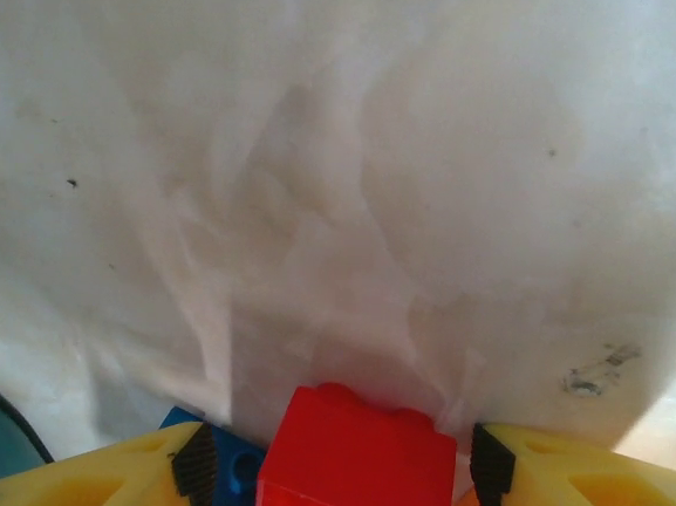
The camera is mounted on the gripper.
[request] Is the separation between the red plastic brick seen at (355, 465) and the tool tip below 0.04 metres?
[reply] yes
